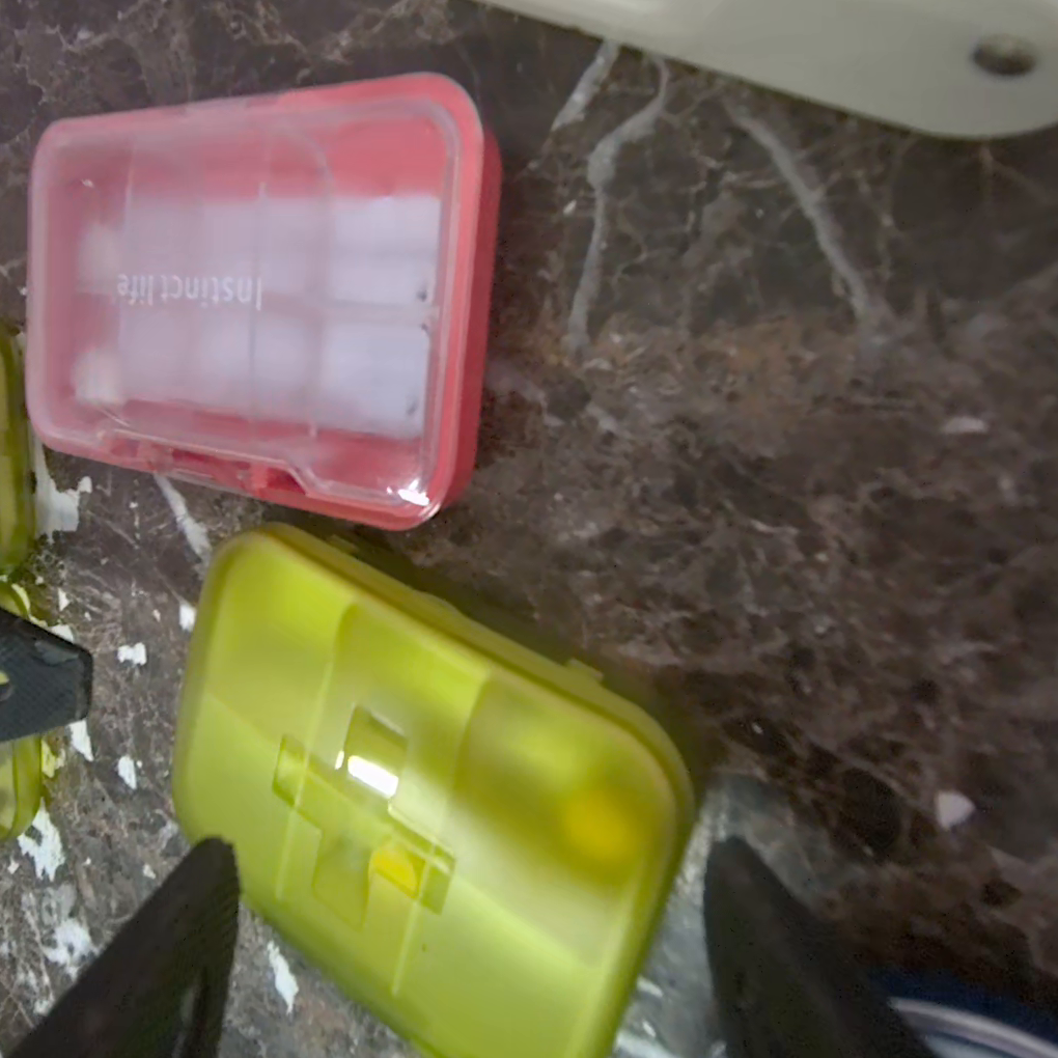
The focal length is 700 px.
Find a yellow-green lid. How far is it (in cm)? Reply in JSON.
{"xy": [446, 799], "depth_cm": 11.3}
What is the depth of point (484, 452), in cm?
13.1
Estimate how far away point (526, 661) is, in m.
0.112
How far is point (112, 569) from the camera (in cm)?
18.4
